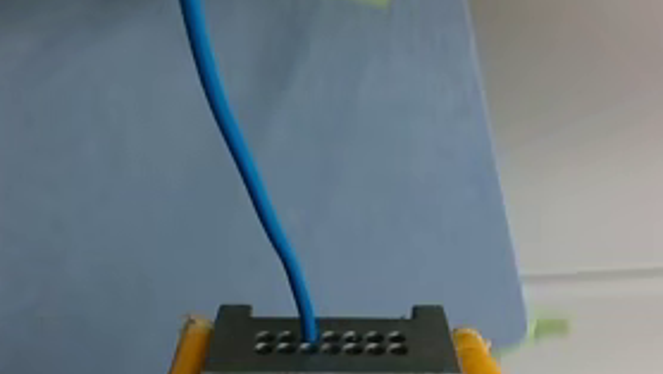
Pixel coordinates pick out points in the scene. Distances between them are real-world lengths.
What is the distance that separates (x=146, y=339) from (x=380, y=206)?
322mm

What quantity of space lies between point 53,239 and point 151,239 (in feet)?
0.35

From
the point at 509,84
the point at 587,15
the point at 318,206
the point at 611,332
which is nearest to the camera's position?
the point at 587,15

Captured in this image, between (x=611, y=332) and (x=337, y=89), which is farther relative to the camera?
(x=611, y=332)

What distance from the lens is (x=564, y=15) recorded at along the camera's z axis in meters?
0.64

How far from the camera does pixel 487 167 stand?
2.314ft

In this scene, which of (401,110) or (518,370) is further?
(518,370)

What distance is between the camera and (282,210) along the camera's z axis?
73.7 cm

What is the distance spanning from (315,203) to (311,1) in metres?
0.20

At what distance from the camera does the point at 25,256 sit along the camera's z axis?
2.566ft

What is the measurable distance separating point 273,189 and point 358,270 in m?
0.13

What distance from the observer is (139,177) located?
0.73 meters

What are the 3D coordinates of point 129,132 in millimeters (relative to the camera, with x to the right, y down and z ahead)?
(-198, -54, 710)

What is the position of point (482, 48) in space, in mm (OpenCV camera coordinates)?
(138, -125, 670)

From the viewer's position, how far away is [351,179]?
71.9cm

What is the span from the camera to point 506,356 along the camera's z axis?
0.82 meters

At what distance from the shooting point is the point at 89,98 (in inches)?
27.38

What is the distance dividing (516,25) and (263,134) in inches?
9.93

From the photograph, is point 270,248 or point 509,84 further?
point 270,248

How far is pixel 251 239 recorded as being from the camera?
0.75m

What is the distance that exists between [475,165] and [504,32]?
0.418ft

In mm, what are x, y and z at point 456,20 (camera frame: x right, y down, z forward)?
(109, -145, 643)

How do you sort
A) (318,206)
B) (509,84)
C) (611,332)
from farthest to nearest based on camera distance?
(611,332), (318,206), (509,84)
